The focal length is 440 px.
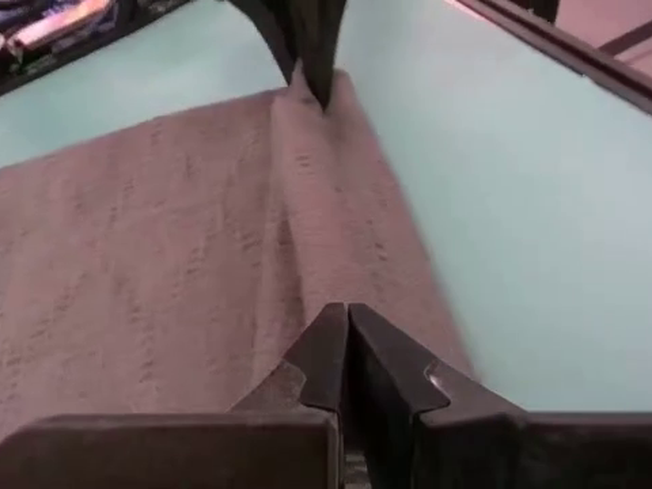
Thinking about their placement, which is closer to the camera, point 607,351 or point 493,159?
point 607,351

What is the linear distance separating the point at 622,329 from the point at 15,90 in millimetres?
507

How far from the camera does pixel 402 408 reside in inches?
2.50

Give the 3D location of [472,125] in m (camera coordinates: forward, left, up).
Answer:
(0.241, -0.078, 0.064)

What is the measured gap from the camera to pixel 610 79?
0.235 metres

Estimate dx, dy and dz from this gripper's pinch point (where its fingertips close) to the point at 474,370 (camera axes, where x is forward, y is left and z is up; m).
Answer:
(0.053, -0.050, -0.026)

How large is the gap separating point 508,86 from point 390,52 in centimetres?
8.9

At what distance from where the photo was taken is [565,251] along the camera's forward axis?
0.599ft

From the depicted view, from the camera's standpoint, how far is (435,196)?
0.713ft

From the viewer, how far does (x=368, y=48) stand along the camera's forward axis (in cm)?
31.3

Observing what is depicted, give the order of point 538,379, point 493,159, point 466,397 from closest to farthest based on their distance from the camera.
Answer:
point 466,397, point 538,379, point 493,159

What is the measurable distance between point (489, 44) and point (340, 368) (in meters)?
0.274

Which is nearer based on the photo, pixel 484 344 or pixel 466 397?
pixel 466 397

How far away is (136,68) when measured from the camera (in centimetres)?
38.2

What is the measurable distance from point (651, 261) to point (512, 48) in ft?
0.532

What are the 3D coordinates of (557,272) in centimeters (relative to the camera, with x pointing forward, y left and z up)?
(17.8, -9.2, -1.1)

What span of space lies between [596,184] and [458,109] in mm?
85

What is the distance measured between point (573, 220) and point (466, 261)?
48 millimetres

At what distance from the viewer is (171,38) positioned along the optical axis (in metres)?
0.403

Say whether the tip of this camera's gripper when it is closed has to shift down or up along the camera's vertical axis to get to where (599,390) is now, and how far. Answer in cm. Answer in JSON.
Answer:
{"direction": "down", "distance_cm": 2.9}

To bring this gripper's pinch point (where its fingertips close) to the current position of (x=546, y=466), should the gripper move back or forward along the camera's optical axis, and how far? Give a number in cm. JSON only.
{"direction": "back", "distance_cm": 7.3}

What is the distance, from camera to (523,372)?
159mm

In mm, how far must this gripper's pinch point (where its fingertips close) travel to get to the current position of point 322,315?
14

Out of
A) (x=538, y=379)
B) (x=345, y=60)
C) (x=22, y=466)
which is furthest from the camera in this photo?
(x=345, y=60)

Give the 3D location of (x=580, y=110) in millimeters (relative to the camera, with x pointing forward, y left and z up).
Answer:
(228, -128, 67)

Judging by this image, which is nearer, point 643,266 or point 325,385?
point 325,385

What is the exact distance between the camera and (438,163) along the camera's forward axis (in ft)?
0.754
